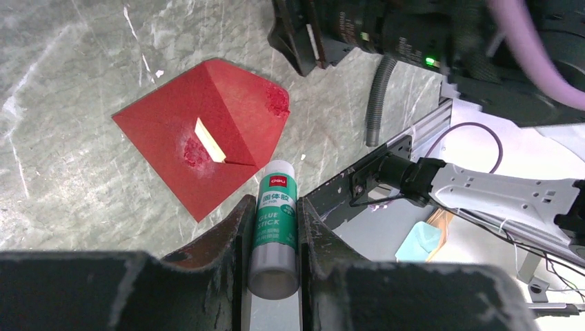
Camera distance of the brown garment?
I don't see a brown garment.
How far away does the spot at x=27, y=179 sit from the point where this was shot?
About 0.263 metres
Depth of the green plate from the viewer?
This photo doesn't show any green plate.
The spot at x=441, y=29 and the glue stick: which of them is farther from the lens?
The spot at x=441, y=29
Not the pixel distance, the real one: how far is the spot at x=17, y=96 from the spot at x=15, y=38?
About 0.045 metres
